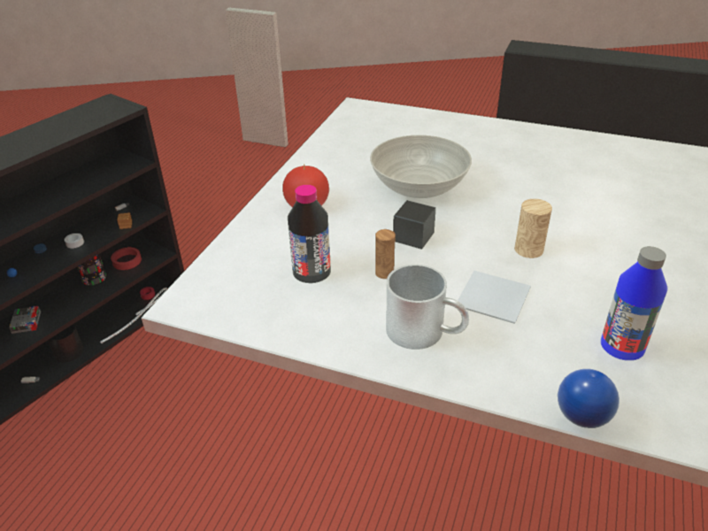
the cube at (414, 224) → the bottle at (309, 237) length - 188 mm
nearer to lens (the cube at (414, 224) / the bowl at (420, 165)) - the cube
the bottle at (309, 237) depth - 940 mm
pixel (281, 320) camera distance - 928 mm
